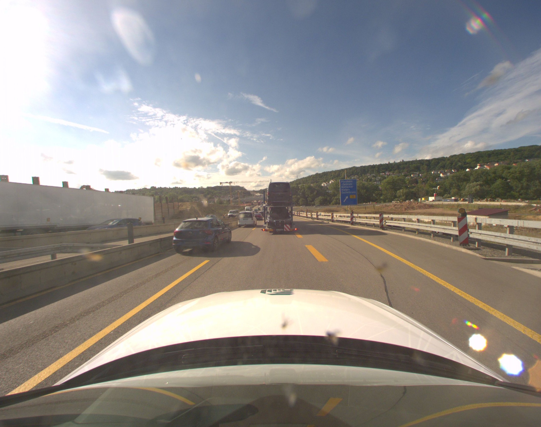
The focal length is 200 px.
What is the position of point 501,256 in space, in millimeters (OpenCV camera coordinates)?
(7096, 1359, 6320)

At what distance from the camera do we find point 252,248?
9.00m

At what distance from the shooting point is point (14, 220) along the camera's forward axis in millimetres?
13206

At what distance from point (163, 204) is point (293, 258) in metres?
48.2

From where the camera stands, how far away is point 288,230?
14227mm

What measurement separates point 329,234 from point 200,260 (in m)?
9.07

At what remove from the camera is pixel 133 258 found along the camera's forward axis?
705 cm

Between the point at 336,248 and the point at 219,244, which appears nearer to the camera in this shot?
the point at 336,248

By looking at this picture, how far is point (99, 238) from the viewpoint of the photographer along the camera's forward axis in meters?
13.1

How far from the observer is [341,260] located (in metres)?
6.32

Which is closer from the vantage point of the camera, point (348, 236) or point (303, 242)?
point (303, 242)

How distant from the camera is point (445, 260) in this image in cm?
600

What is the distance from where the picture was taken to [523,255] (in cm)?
628

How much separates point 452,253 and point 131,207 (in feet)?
87.8

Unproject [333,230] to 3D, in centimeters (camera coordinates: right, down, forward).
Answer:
(462, 141, 1567)

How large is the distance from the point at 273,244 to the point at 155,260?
197 inches

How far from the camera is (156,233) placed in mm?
18141

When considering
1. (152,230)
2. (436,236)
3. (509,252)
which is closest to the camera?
(509,252)

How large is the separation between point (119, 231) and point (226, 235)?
986 centimetres

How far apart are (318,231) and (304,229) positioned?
7.07ft

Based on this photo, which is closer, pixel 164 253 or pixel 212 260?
pixel 212 260

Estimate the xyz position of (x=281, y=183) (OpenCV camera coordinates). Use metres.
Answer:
(0.53, -2.11, 14.83)

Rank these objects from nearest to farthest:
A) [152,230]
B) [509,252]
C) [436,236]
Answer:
[509,252] → [436,236] → [152,230]
